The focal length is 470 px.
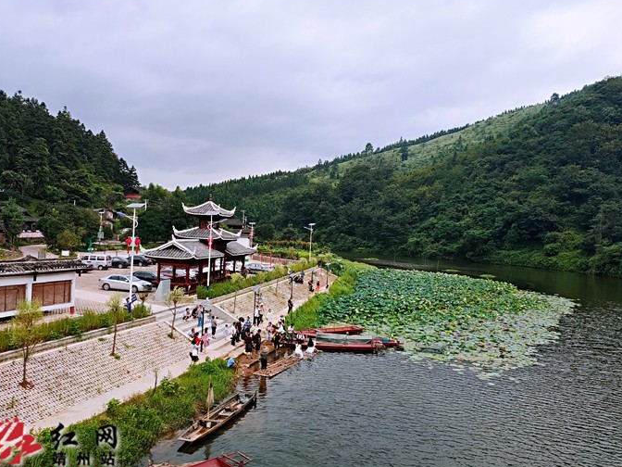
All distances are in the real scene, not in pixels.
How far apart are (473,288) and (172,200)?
4601 cm

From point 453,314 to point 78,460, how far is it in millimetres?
34429

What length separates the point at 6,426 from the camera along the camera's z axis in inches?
522

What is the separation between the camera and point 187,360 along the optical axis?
77.3ft

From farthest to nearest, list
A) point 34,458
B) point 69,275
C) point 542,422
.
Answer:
point 69,275 → point 542,422 → point 34,458

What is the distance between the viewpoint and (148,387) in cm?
1908

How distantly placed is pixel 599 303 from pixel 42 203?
7754 centimetres

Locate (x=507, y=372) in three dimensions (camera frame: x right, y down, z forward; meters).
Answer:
(10.97, 7.78, 26.34)

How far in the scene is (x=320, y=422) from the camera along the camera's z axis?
18925 mm

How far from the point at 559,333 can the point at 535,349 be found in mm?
6551

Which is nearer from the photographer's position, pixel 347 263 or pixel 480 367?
pixel 480 367

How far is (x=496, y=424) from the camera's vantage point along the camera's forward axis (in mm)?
19578

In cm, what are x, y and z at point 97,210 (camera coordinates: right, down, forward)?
(-3348, -352, 7456)

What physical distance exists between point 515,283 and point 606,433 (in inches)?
1940

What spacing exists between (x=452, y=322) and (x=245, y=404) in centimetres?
2367

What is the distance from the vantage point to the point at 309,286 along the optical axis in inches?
1934

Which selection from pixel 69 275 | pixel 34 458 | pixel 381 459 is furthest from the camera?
pixel 69 275

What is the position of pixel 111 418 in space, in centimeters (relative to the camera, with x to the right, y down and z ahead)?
(-657, 609, 1555)

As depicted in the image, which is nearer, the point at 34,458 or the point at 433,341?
the point at 34,458

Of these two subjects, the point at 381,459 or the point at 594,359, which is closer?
the point at 381,459

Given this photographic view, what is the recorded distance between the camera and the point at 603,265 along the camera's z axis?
77094mm

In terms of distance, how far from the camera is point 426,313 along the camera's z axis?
137 feet

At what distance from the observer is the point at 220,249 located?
138 ft
